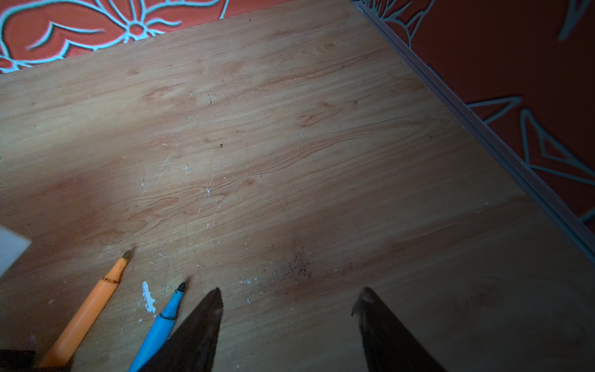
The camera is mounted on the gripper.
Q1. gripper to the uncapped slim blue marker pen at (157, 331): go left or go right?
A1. left

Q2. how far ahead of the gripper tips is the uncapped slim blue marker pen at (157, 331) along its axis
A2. 36 millimetres

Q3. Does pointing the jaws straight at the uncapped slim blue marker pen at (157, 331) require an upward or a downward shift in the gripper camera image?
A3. down

